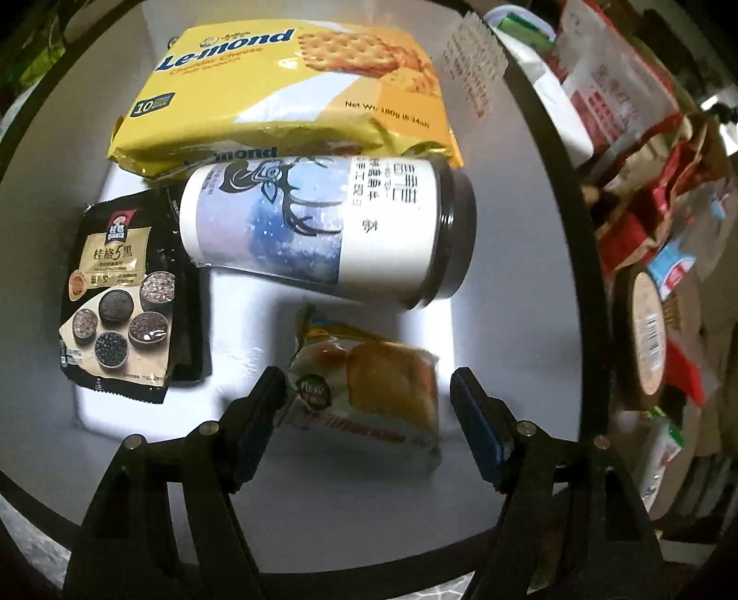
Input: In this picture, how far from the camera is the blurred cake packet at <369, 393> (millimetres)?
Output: 125 millimetres
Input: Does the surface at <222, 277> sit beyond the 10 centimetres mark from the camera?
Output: Yes
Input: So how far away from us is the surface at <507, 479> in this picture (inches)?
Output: 2.5 inches
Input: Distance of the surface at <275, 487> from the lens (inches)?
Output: 5.6 inches
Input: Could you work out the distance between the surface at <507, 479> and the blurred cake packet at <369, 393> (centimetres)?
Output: 7.4 centimetres
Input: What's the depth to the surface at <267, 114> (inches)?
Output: 4.5 inches
